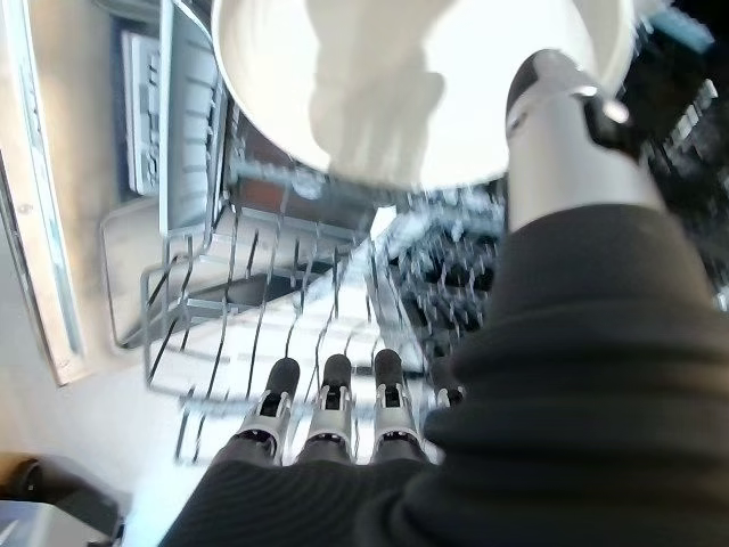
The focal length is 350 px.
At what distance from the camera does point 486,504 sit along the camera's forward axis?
0.048 m

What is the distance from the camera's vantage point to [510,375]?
5.3 centimetres

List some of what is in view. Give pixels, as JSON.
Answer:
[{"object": "plate", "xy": [387, 80]}]

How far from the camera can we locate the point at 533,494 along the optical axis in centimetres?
4.6
